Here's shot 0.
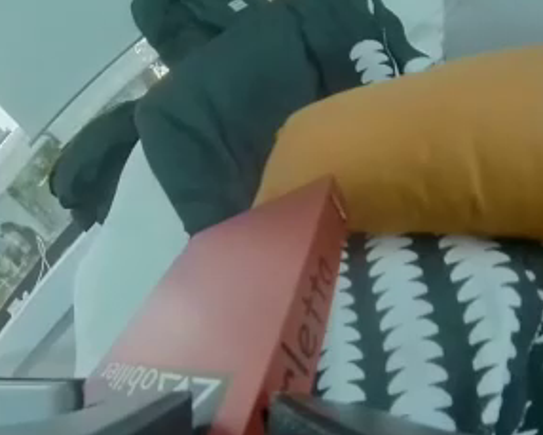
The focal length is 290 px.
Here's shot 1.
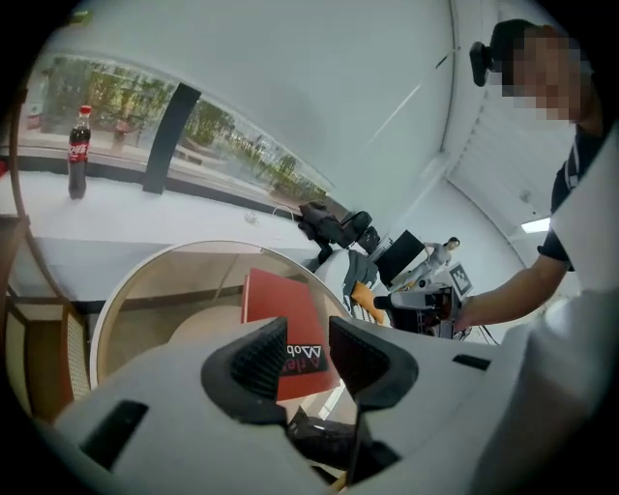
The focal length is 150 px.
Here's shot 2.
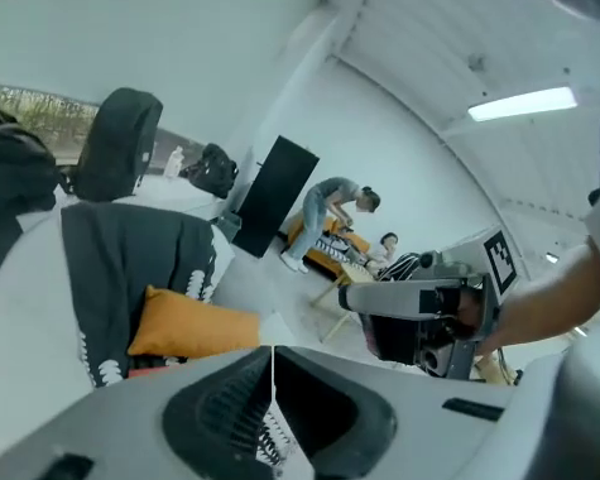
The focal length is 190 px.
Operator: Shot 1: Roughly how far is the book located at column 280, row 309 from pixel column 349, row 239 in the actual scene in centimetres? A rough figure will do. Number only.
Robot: 111
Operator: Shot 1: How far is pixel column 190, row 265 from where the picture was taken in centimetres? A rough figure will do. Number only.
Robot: 27
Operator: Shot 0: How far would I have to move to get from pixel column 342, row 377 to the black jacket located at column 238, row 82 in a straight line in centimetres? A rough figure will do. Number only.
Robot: 43
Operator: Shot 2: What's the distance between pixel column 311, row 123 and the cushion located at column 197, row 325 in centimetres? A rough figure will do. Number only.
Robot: 288
